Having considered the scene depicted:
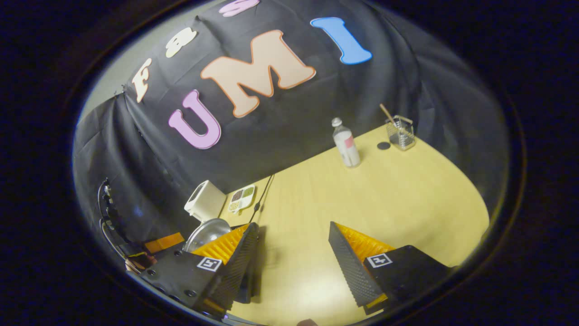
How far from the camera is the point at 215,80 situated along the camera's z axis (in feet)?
1.459

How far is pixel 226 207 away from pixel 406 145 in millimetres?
906

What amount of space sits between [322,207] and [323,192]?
2.58 inches

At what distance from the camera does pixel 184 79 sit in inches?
16.65

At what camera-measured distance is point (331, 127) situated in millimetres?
592

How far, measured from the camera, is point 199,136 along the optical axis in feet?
2.066

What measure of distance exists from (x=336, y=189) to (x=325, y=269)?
0.910 ft

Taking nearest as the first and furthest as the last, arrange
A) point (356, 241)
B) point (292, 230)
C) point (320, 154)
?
point (356, 241) → point (292, 230) → point (320, 154)

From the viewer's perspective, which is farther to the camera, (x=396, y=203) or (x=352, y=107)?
(x=352, y=107)

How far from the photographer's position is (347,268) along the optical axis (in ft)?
0.258

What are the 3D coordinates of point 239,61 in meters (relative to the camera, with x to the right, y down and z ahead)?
(-0.199, -0.468, 0.399)

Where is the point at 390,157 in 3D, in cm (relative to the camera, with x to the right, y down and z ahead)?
(34.6, -3.7, 41.3)

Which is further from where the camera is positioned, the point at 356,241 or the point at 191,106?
the point at 191,106

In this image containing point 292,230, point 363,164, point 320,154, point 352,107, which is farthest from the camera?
point 320,154

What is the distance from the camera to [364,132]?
23.75 inches

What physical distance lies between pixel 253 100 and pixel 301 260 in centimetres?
63.1

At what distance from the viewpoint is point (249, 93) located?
49.4 centimetres

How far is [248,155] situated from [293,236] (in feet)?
1.568

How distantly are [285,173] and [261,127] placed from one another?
0.914 ft

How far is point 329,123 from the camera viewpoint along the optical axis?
0.580m

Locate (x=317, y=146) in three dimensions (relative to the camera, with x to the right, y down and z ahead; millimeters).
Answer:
(128, -106, 655)

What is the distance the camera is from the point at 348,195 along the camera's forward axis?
1.305 ft

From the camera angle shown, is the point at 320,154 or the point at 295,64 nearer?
the point at 295,64
